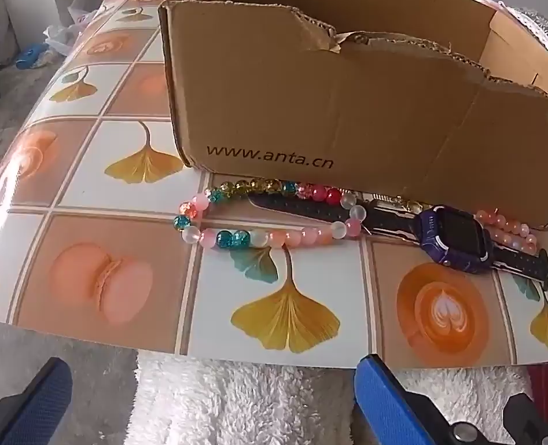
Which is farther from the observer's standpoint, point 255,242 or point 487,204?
point 487,204

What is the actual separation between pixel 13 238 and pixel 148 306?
105mm

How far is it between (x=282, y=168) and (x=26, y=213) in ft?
0.551

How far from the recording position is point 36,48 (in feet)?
3.942

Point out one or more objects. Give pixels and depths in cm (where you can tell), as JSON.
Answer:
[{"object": "pink bead bracelet", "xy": [507, 231]}, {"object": "black strap", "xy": [394, 221], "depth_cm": 21.6}, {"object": "patterned board", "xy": [120, 219], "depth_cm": 19.6}, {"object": "long multicoloured bead string", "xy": [270, 236]}, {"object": "open cardboard box", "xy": [357, 86], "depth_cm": 16.7}]

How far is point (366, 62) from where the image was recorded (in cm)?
15.5

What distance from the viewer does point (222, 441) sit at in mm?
150

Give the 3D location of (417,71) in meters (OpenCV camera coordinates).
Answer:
(0.073, -0.075, 0.155)

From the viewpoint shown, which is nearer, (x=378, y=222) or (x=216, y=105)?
(x=216, y=105)

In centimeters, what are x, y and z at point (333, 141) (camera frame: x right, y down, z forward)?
(3.4, -4.6, 19.8)

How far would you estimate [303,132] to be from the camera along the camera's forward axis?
0.195 meters

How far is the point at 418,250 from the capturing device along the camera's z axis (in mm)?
208

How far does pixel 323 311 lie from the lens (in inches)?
6.93

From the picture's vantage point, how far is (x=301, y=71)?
163mm

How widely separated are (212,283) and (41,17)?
5.581 feet

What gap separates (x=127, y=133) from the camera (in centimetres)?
24.4

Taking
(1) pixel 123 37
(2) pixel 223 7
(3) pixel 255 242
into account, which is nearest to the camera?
(2) pixel 223 7

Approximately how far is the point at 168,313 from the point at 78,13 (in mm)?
1625
